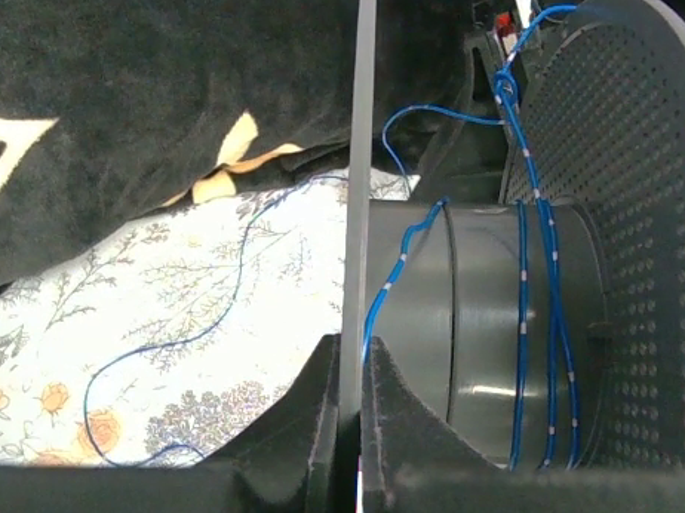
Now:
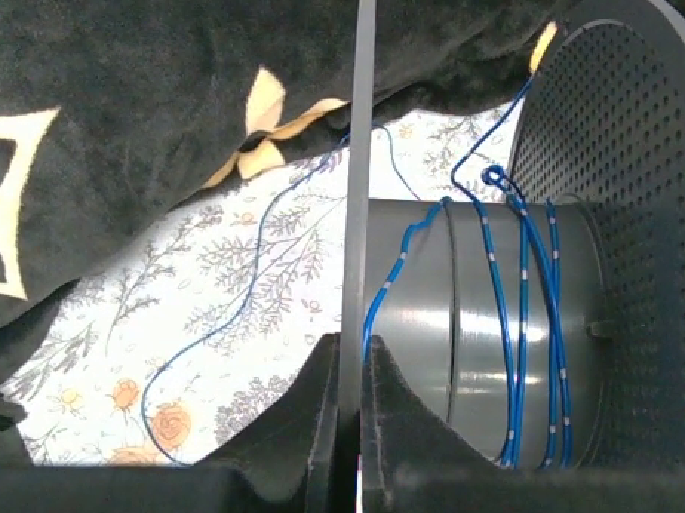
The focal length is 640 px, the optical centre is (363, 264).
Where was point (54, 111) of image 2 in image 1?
[51, 122]
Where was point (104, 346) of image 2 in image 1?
[36, 347]
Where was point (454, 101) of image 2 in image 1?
[392, 163]
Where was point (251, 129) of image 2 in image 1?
[219, 162]
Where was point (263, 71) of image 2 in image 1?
[246, 115]
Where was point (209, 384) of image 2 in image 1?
[143, 395]
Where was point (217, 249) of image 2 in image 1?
[161, 266]
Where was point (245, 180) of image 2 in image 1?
[195, 204]
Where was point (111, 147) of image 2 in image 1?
[95, 161]
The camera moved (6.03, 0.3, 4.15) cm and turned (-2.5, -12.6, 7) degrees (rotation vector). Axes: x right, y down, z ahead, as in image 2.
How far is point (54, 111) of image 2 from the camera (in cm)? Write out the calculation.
Match in image 1: (51, 122)
Lens distortion: small
Corrected for the turn = (51, 122) rotated by (2.5, 12.6, -7) degrees = (193, 133)
Parallax in x = 193 - 54 = 139 px
Pixels from centre = 193 - 363 = -170 px
Depth = (focal length * move right - pixels from centre * move ahead) / parallax = (640 * 6.03 - (-170) * 4.15) / 139 = (3859.2 - (-705.5)) / 139 = 4564.7 / 139 = 32.8 cm
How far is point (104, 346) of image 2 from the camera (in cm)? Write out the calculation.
Match in image 1: (36, 347)
Lens distortion: small
Corrected for the turn = (36, 347) rotated by (2.5, 12.6, -7) degrees = (208, 341)
Parallax in x = 208 - 104 = 104 px
Pixels from centre = 208 - 363 = -155 px
Depth = (focal length * move right - pixels from centre * move ahead) / parallax = (640 * 6.03 - (-155) * 4.15) / 104 = (3859.2 - (-643.25)) / 104 = 4502.45 / 104 = 43.3 cm
